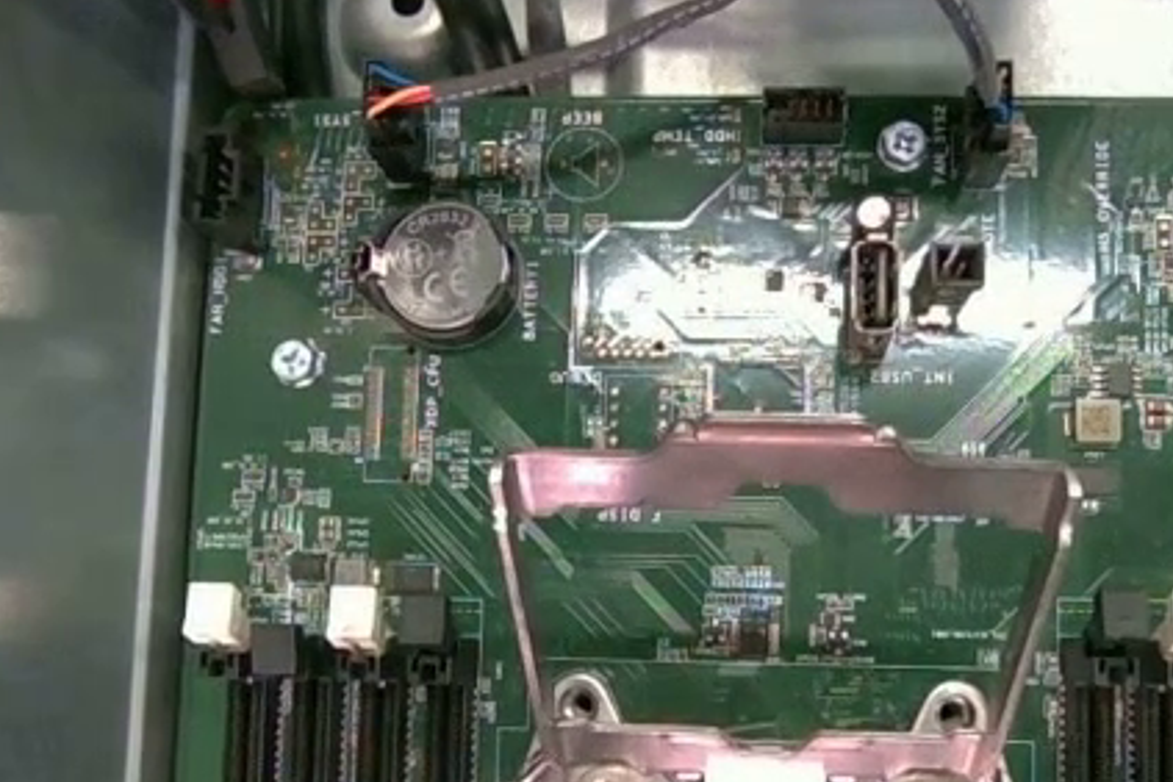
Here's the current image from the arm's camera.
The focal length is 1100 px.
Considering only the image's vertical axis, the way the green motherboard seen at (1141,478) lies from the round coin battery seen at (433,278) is down.
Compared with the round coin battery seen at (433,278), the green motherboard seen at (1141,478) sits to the right in the photo.
